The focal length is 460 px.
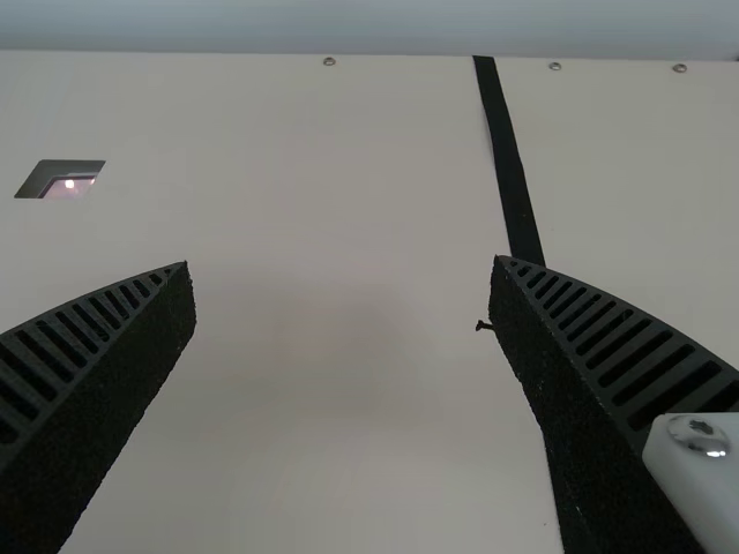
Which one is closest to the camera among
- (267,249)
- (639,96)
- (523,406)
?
(523,406)

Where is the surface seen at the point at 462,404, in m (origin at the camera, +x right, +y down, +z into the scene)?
(0.056, 0.078, 0.275)

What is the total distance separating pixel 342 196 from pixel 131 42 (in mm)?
409

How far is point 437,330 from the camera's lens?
1.002 ft

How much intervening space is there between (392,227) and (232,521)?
0.23 m

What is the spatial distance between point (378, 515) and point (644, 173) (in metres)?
0.37

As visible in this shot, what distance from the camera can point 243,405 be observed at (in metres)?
0.27

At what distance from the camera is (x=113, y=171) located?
1.301 ft

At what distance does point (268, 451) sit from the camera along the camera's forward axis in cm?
25.6

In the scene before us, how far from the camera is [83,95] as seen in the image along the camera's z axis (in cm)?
46.9

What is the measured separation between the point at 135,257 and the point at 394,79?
0.32 meters

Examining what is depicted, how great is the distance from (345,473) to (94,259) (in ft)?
0.81

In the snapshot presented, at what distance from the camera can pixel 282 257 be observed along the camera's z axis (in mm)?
340

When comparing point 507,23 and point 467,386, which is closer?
point 467,386

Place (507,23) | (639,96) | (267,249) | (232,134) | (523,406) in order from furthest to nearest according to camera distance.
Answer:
(507,23)
(639,96)
(232,134)
(267,249)
(523,406)

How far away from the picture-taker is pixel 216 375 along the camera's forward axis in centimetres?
28.3

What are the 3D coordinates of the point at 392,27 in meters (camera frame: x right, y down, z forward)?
(0.026, -0.304, 0.549)

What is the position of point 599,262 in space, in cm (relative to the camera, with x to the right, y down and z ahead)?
(17.4, -1.1, 34.3)

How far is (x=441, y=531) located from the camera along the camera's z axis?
0.23m

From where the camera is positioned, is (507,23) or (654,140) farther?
(507,23)

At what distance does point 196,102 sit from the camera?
1.518 ft

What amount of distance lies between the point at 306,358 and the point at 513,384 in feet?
0.43
